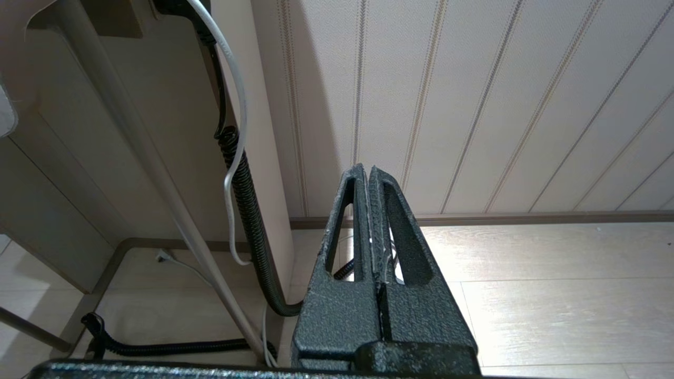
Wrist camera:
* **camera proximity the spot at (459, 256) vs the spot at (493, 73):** the spot at (493, 73)
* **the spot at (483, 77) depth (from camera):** 61.3 centimetres
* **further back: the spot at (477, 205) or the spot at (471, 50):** the spot at (477, 205)
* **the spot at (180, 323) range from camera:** 82.5 centimetres
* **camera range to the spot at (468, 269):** 87.2 centimetres
